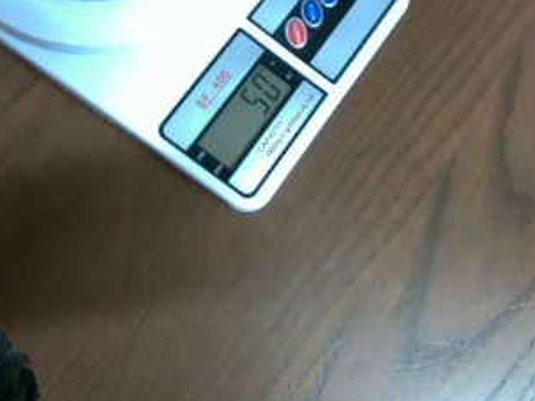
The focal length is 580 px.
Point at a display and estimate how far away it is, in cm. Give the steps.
Location: (260, 96)
Opposite edges: (213, 155), (277, 75)
Apparent size = sqrt((277 - 213)^2 + (155 - 75)^2) = 102 px
Physical size: about 5.1 cm
Distance from the camera = focal length * physical size / apparent size = 580 * 5.1 / 102 = 29.0 cm
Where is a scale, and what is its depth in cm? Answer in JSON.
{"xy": [218, 60], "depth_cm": 28.0}
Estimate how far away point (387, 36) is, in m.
0.303
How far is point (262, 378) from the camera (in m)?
0.270
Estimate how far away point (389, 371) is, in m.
0.278
